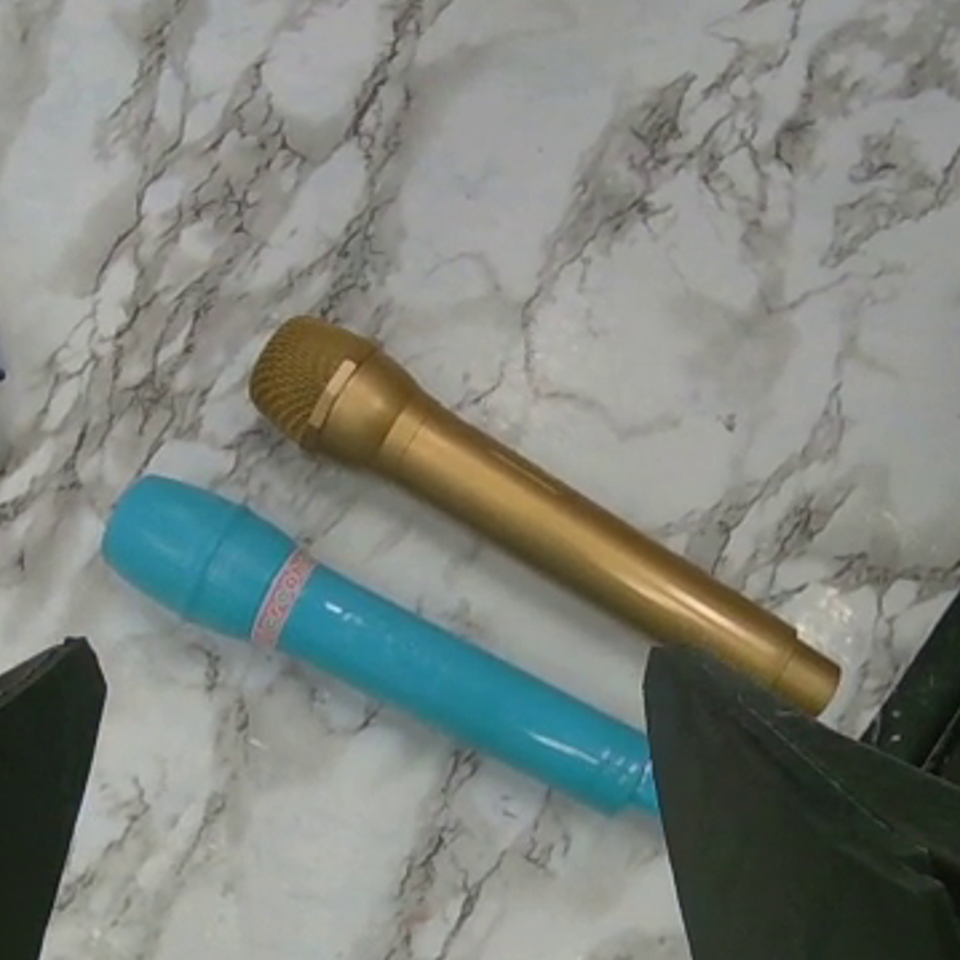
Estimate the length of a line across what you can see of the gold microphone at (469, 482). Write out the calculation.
Physical size ≈ 23.0 cm
Endpoints: (265, 346), (815, 713)
Size in the image = √((815 - 265)² + (713 - 346)²) = 661 px
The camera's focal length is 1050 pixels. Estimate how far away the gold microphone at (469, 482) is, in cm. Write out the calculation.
Depth = focal length × physical size / size in the image = 1050 × 23.0 / 661 = 36.5 cm
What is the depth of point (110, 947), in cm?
36.4
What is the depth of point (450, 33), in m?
0.444
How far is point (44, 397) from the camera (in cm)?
40.7
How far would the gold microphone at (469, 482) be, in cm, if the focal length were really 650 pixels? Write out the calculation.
Depth = focal length × physical size / size in the image = 650 × 23.0 / 661 = 22.6 cm
